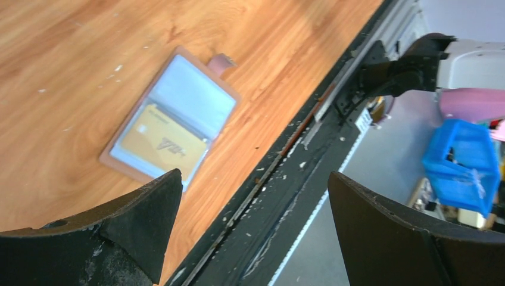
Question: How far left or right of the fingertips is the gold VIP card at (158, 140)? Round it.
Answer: left: 11 centimetres

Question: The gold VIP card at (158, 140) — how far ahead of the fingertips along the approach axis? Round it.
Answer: 11 centimetres

